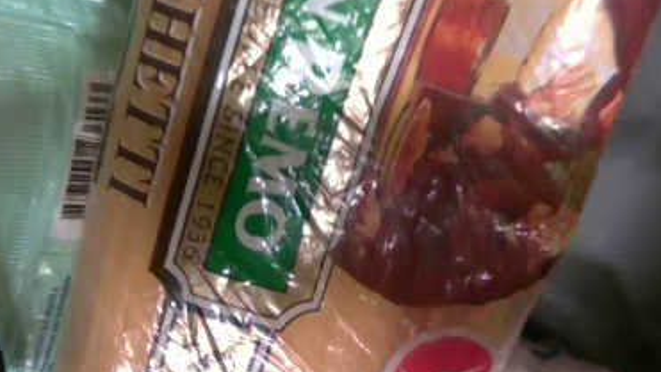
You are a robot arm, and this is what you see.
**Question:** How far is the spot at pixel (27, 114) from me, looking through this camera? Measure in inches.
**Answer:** 3.3

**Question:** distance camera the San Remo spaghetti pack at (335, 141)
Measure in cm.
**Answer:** 8.2

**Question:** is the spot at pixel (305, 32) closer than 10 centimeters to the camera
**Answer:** Yep.

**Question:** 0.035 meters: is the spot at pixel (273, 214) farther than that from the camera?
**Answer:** Yep.

